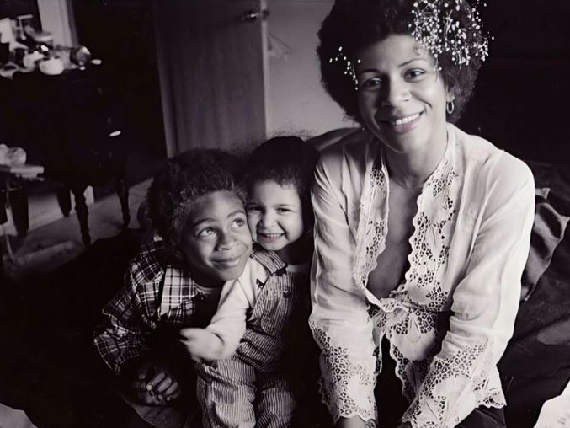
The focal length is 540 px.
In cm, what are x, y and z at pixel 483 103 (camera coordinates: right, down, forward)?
(40, -22, 108)

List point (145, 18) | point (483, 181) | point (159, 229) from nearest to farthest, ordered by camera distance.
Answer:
point (483, 181) < point (159, 229) < point (145, 18)

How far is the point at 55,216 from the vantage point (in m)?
1.15

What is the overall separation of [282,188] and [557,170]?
72 centimetres

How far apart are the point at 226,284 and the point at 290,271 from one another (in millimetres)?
107

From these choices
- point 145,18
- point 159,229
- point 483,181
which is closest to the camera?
point 483,181

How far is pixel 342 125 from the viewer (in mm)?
1133

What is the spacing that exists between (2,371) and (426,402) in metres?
0.72

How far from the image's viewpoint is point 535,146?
1150 millimetres

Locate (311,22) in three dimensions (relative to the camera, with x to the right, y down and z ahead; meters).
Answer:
(0.05, -0.35, 1.00)

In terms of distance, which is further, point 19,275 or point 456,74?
point 19,275

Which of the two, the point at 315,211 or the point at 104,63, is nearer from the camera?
the point at 315,211

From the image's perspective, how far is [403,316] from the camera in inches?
32.3

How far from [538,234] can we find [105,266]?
91 cm

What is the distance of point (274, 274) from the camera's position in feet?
2.86

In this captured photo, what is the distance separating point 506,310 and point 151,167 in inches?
28.9

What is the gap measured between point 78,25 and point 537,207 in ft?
3.34

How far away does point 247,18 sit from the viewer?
3.43 feet

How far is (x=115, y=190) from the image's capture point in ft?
3.78

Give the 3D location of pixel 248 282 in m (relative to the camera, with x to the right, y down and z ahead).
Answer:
(-0.06, 0.11, 0.86)

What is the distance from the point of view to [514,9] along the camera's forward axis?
1.01 meters

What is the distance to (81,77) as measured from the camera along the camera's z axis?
1.08 m

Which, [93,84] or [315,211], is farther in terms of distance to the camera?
[93,84]
